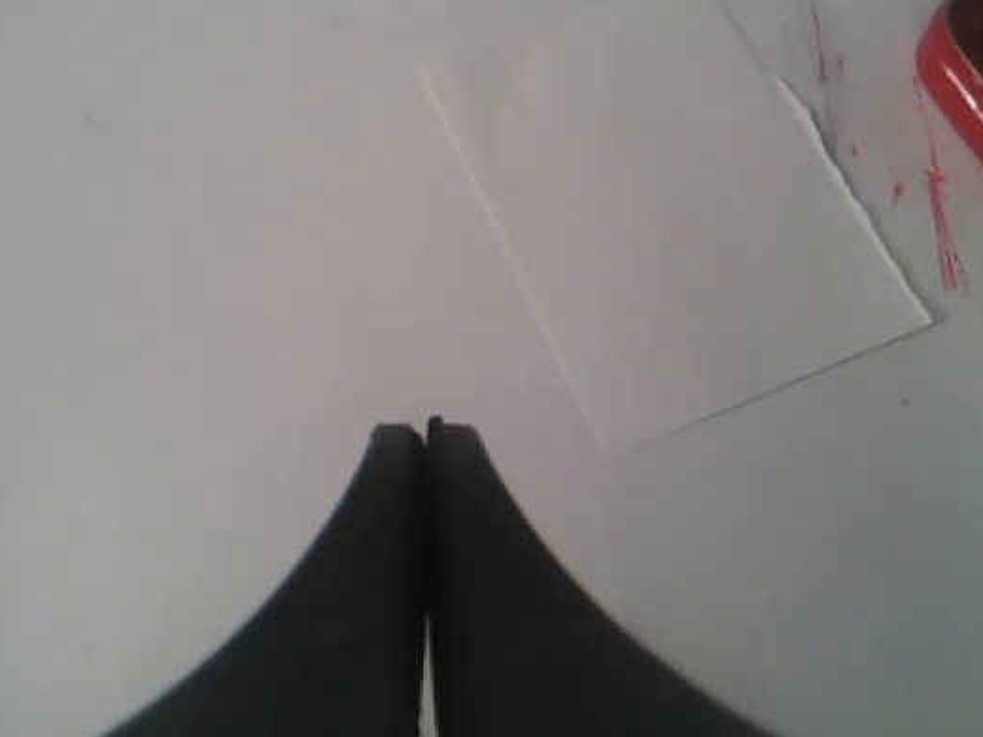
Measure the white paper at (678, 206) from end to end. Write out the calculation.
Actual size ≈ 13.6 cm
Edges: (584, 12), (768, 389)
Apparent size = √((768 − 584)² + (389 − 12)²) = 420 px
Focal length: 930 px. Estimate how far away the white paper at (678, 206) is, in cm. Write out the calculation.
Depth = focal length × actual size / apparent size = 930 × 13.6 / 420 = 30.1 cm
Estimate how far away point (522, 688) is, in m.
0.065
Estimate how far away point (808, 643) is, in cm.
23.5
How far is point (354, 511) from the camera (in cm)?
9.3
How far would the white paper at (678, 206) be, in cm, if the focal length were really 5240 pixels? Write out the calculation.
Depth = focal length × actual size / apparent size = 5240 × 13.6 / 420 = 169.7 cm
